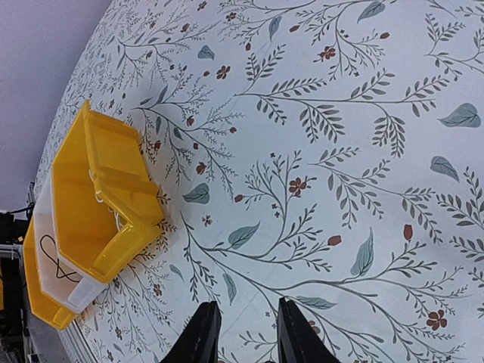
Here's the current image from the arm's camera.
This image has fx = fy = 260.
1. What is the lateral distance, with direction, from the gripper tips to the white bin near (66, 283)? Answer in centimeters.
Close to 26.1 cm to the left.
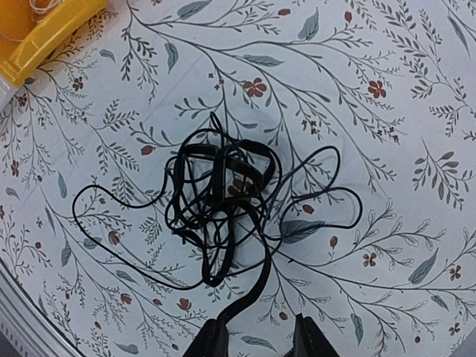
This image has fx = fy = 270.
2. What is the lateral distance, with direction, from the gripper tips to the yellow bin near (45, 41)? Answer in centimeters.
Close to 18.3 cm to the left.
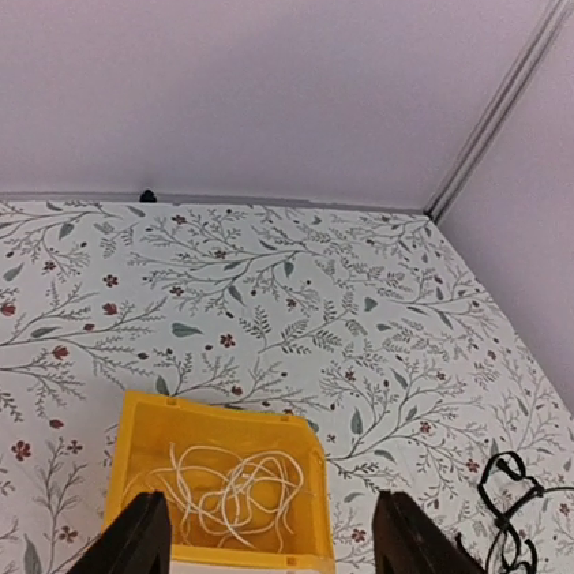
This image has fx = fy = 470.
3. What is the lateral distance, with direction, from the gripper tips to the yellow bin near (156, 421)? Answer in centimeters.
Close to 8.6 cm to the left.
